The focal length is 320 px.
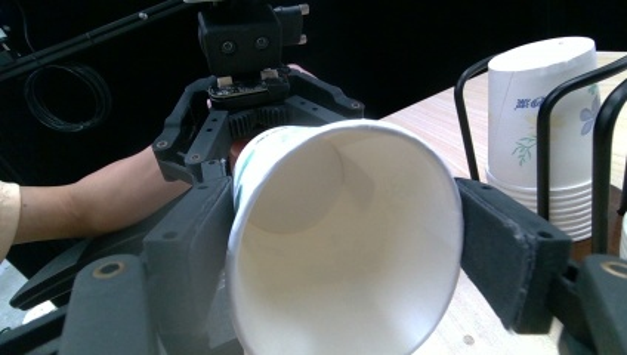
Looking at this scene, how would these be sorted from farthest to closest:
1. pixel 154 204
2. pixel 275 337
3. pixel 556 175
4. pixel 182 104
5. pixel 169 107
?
pixel 169 107 > pixel 154 204 > pixel 556 175 > pixel 182 104 > pixel 275 337

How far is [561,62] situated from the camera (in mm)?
180

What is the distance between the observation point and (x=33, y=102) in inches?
27.21

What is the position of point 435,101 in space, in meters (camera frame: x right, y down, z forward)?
(0.209, -0.129, 0.547)

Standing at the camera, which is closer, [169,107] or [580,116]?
[580,116]

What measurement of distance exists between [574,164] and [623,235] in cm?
5.2

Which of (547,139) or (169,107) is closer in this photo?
(547,139)

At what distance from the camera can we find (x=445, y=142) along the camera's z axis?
1.371 ft

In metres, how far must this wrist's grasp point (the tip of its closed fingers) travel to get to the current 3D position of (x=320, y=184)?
0.017

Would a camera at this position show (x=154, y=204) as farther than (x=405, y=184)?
Yes

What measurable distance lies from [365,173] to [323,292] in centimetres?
4.3

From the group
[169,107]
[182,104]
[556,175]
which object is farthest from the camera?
[169,107]

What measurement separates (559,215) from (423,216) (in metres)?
0.171

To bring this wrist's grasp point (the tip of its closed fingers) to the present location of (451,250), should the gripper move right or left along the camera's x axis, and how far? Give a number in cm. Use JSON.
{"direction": "right", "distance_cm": 3.0}

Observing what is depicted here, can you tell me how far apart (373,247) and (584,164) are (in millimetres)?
170

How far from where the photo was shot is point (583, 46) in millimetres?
186

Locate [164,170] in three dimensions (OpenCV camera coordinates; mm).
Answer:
(-72, -3, 157)

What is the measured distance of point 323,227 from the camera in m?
0.131

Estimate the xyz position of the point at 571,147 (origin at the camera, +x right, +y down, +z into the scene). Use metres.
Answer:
(0.155, -0.018, 0.191)

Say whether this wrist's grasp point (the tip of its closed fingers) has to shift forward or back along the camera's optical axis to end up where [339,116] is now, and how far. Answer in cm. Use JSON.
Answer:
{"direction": "forward", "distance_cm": 6.5}

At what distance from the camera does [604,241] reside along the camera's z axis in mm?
167

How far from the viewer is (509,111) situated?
0.201 meters

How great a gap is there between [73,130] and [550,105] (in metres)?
0.881

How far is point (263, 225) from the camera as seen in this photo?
0.129 meters

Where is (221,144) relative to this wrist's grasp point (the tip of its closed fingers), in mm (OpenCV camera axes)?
(-56, -24, 55)

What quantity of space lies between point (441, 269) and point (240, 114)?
138 millimetres

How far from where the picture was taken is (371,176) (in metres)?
0.112
